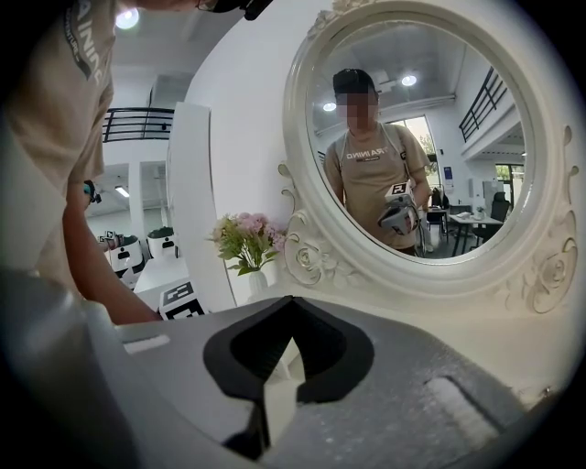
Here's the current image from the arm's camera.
Give me the range from the camera to the spot at pixel [235, 302]. [cm] Somewhere near 92.6 cm.
I'd like the distance from the camera to the spot at pixel [370, 267]. [cm] Roughly 21.8 cm from the viewpoint.
Estimate how far from the lens the spot at pixel [315, 223] is. [cm] 28.9 cm or so.
How far is the spot at pixel [246, 189] from me, looking through this camera in cm? Approximately 51.9 cm.
is the spot at pixel [393, 315] behind the spot at pixel [187, 157] depth-wise
Write 1 for yes and 0 for no. 0
